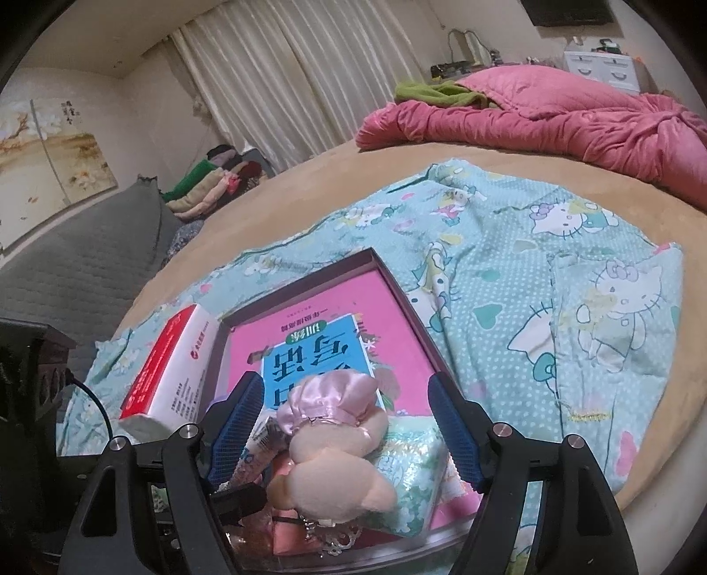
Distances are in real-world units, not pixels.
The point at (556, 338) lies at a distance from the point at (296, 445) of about one hundred ninety-eight millimetres.
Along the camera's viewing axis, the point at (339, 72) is two thousand sixty-one millimetres out.
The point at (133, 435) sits one hundred ninety-seven millimetres from the camera.
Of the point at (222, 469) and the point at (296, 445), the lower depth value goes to the point at (222, 469).
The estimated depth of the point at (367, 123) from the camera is nine hundred eleven millimetres.
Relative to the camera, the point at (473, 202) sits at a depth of three hundred thirty-six millimetres.
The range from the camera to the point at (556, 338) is one hundred sixty-five millimetres.
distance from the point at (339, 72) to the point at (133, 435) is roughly three thousand one hundred seventeen millimetres
